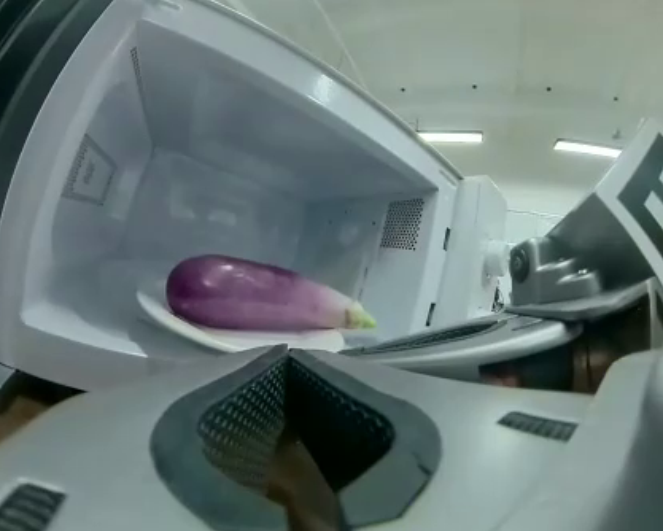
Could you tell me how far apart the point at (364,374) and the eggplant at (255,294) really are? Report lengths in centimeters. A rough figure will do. 9cm.
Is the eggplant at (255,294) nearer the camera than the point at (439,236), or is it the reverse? The eggplant at (255,294).
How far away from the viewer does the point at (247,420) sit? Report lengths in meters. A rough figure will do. 0.08m.
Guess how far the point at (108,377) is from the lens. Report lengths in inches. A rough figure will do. 4in.
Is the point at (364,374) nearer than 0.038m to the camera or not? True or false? False.
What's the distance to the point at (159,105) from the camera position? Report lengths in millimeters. 151mm.
